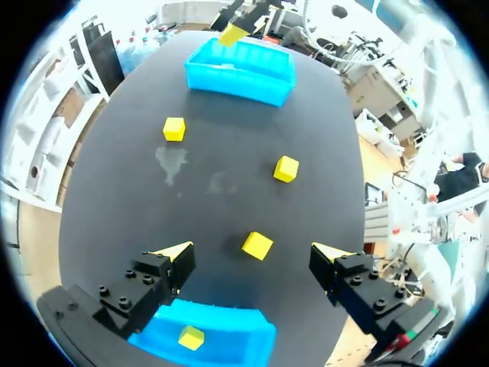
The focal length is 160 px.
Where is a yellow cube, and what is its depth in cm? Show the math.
Location: (257, 245)
Endpoints: (251, 255), (263, 235)
Span in the image = √((263 - 251)² + (255 - 235)²) = 23 px
Actual span ≈ 3.3 cm
Depth = focal length · actual span / span in the image = 160 · 3.3 / 23 = 23.0 cm
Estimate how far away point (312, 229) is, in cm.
27.0
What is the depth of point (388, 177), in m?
1.551
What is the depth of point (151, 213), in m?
0.214
